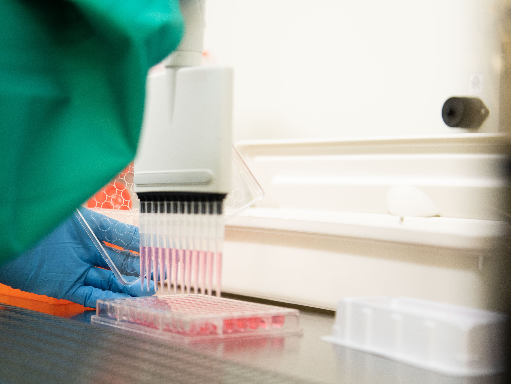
Looking through the camera, the orange plastic rack at pixel <29, 299> is about 645 mm away.
The photo places the blue nitrile glove at pixel <74, 263> at a depth of 613 mm.
The multichannel pipette lies at roughly 482 mm from the camera.
Between the clear plastic tray at pixel <197, 317> and pixel <419, 106>, the one more in the foreground is the clear plastic tray at pixel <197, 317>.
Checking pixel <296, 271> against pixel <221, 91>, the one with less depth is pixel <221, 91>.
